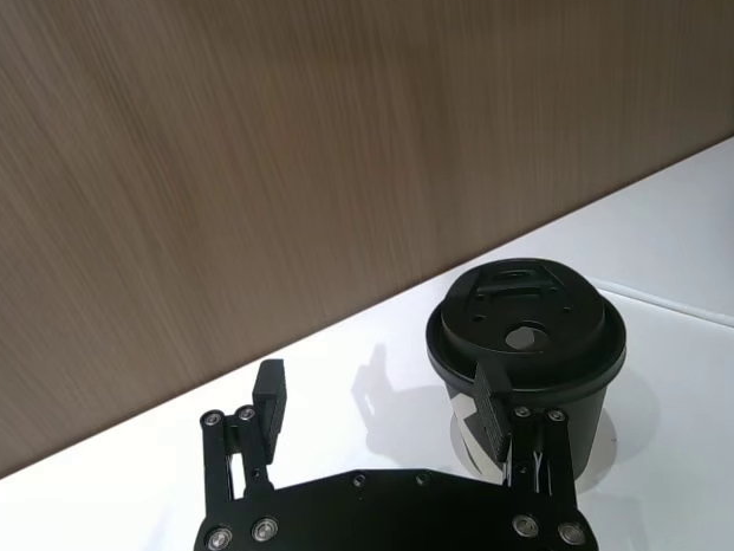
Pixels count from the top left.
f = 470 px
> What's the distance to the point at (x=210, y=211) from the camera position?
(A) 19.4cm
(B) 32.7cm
B
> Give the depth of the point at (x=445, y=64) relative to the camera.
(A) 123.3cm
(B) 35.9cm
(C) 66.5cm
B
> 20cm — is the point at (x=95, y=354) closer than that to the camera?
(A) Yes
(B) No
B
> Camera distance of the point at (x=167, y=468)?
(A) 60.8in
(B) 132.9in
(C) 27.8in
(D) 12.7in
D
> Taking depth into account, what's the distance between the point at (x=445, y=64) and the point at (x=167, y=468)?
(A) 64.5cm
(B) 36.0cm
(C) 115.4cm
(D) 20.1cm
B
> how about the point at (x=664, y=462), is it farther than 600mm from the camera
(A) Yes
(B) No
B
